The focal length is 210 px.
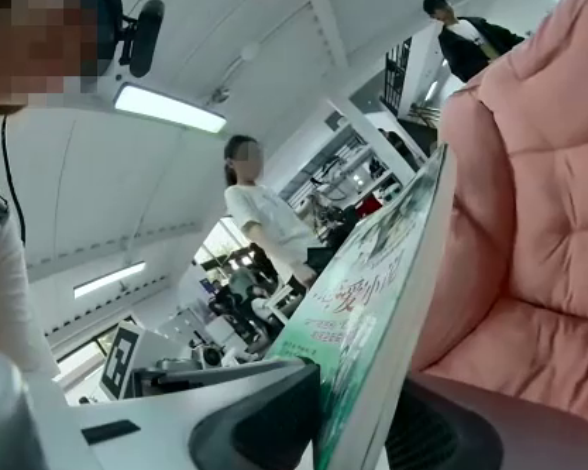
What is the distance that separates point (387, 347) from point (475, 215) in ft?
1.424

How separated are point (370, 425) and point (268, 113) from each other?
376.9 cm

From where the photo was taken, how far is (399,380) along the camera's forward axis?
2.41 inches

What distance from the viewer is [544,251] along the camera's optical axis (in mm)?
202

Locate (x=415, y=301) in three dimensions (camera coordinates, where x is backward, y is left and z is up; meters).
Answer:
(-0.072, -0.047, -0.026)

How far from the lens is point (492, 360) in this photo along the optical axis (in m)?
0.211

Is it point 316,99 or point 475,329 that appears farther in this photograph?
point 316,99

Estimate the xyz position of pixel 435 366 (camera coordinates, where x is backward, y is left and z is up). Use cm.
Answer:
(-29.0, -25.1, -24.1)

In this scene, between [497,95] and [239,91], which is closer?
[497,95]

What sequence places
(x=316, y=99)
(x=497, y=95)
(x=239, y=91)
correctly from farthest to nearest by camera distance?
(x=316, y=99), (x=239, y=91), (x=497, y=95)

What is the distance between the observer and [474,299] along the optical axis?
0.940 ft

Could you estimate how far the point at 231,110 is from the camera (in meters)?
2.753

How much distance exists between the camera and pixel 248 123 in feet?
10.370

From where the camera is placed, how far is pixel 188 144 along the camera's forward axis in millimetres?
2704

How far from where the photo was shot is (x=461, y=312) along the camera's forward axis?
28.9 cm

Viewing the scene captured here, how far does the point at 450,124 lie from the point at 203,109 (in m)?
2.337

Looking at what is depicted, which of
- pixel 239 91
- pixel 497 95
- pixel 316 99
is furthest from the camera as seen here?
pixel 316 99

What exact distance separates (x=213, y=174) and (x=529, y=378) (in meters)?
3.976

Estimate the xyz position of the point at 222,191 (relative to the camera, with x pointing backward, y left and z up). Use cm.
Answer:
(-411.1, 135.9, 82.5)

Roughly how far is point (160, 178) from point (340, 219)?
2.463 metres

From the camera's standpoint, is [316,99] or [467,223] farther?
[316,99]

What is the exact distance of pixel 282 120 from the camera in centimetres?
356.4

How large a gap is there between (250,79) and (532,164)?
3.052m
